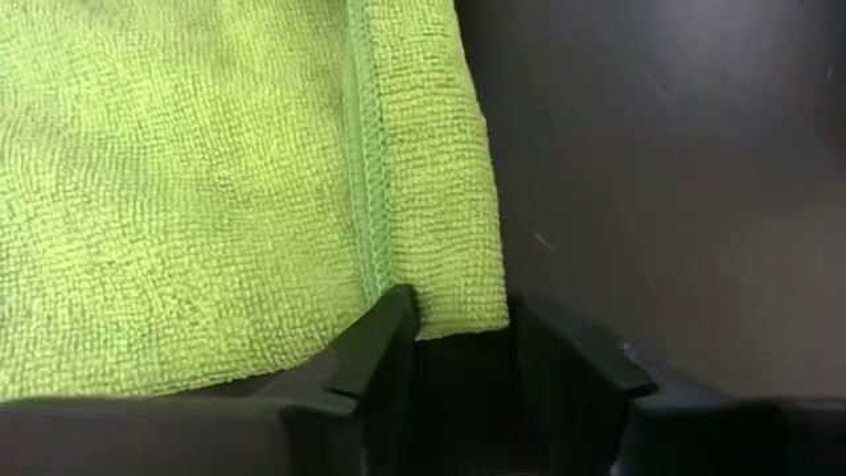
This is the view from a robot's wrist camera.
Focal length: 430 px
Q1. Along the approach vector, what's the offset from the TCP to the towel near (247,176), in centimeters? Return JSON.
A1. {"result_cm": 2.1}

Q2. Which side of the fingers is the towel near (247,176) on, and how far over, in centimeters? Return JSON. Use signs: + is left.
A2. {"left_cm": 6.0}

